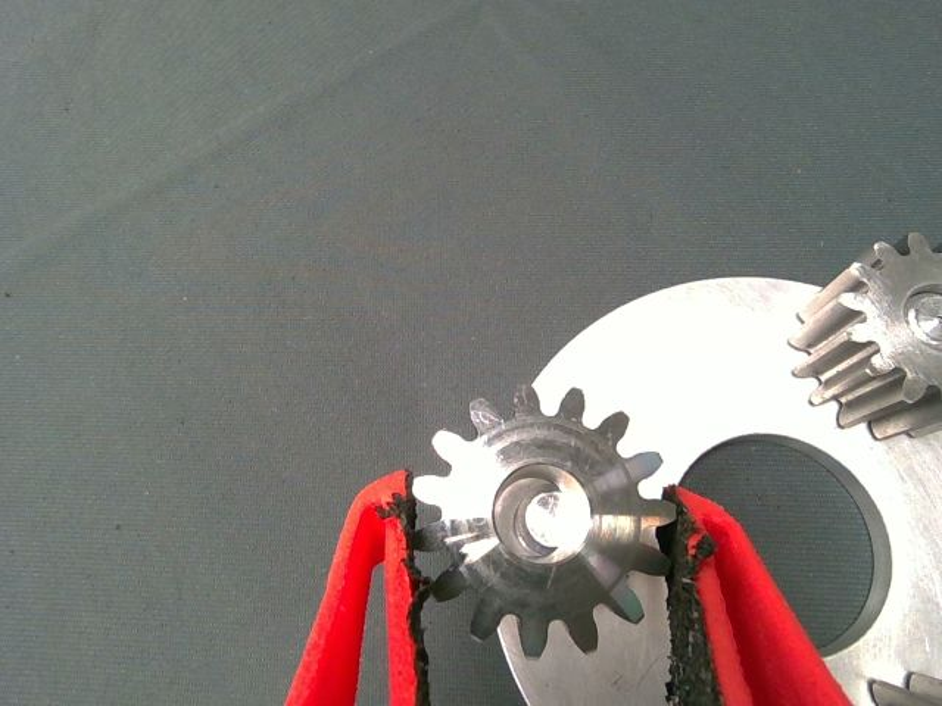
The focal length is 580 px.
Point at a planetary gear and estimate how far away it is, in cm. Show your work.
Pixel: (545, 528)
Endpoints: (429, 524), (672, 517)
Span in the image = sqrt((672 - 429)**2 + (524 - 517)**2) = 243 px
Real span ~ 3.8 cm
Distance = focal length * real span / span in the image = 580 * 3.8 / 243 = 9.1 cm
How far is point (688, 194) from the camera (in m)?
0.17
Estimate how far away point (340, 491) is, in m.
0.15
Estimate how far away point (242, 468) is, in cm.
15.0
